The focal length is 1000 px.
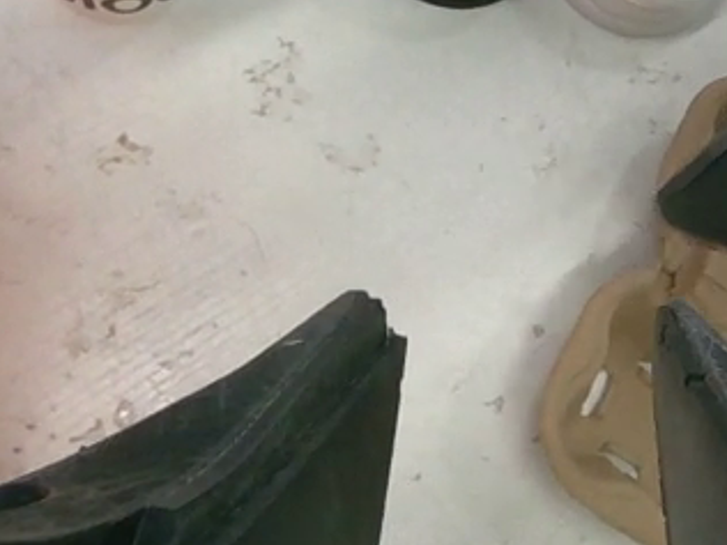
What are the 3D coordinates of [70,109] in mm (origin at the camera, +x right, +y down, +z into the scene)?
(-117, -67, 430)

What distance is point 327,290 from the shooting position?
0.43 meters

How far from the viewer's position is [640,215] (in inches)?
17.89

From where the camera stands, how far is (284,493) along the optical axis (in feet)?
0.31

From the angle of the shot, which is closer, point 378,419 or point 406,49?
point 378,419

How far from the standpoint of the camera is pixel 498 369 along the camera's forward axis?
42.9cm

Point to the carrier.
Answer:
[631,408]

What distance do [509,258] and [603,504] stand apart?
0.11 metres

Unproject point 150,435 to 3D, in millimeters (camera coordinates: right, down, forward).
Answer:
(-19, 15, 98)

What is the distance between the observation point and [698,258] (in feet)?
1.34

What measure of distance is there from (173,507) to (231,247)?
354 mm

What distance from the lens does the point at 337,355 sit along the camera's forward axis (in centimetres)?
11.8

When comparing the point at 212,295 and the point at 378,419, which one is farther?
the point at 212,295

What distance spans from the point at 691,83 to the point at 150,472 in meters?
0.44

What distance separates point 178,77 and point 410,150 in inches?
4.05

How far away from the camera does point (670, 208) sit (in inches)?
10.13

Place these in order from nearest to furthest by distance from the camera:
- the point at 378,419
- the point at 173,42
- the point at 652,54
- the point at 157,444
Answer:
1. the point at 157,444
2. the point at 378,419
3. the point at 173,42
4. the point at 652,54

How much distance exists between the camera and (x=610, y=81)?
0.47 metres
